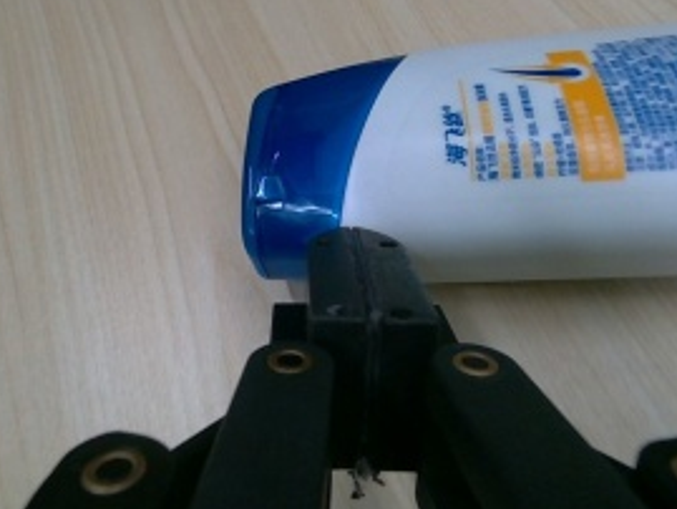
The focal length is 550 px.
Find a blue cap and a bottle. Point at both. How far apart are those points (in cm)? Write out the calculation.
Blue cap: pixel (305, 170), depth ≈ 11.8 cm
Bottle: pixel (572, 142), depth ≈ 10.6 cm
Gap across the image ≈ 5.2 cm
Depth gap = 11.8 - 10.6 = 1.2 cm
Straight-line distance = sqrt(gap across the image^2 + depth gap^2) = sqrt(5.2^2 + 1.2^2) = 5.3 cm
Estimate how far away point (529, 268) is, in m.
0.116
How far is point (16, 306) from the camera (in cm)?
14.5
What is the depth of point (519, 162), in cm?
10.8
